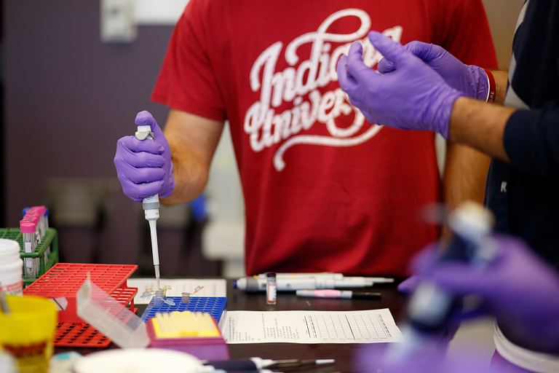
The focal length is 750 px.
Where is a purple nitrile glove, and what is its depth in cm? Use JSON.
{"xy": [397, 89], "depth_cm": 101.0}
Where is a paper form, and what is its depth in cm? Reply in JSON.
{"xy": [311, 327], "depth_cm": 105.9}
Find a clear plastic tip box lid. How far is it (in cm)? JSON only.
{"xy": [110, 317], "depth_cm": 92.9}
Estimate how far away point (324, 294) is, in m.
1.195
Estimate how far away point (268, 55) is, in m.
1.450
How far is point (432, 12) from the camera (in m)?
1.410
